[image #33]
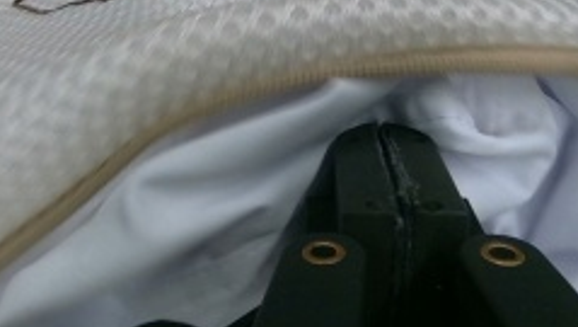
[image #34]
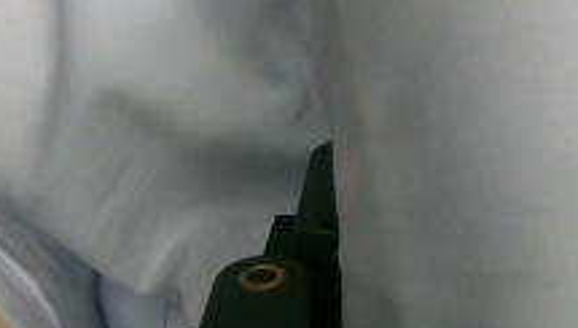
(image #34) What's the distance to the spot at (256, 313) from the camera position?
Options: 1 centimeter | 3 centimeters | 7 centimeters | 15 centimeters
7 centimeters
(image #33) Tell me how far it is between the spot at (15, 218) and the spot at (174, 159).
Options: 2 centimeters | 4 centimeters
4 centimeters
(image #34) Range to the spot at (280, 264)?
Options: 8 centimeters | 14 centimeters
8 centimeters
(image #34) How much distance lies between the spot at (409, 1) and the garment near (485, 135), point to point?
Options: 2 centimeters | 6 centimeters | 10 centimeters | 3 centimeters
2 centimeters
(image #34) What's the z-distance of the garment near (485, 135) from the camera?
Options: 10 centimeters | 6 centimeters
6 centimeters
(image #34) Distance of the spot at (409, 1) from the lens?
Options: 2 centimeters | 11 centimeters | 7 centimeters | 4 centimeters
7 centimeters
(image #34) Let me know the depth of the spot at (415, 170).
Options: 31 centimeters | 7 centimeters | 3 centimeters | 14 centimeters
7 centimeters
